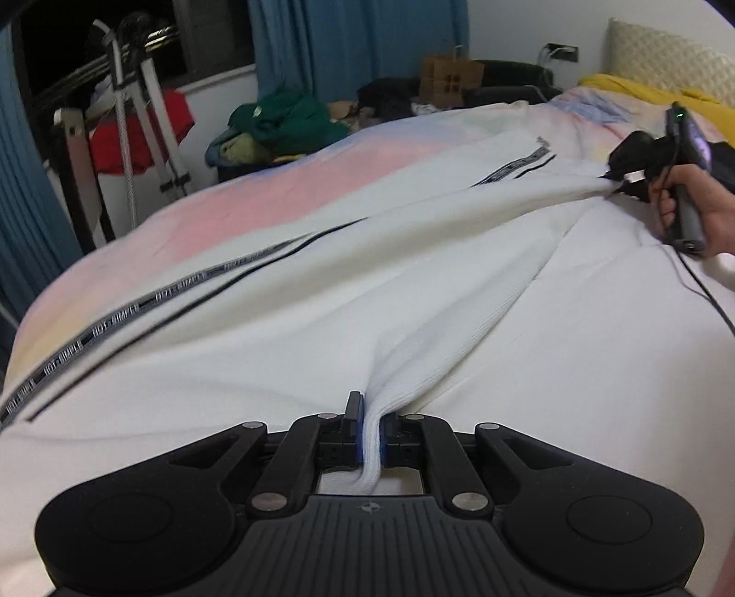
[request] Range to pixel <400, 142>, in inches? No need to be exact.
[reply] It's about 16 in away.
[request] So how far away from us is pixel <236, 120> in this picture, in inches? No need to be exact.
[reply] Approximately 41 in.
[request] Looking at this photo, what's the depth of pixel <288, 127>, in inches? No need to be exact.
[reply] I'd estimate 39 in.
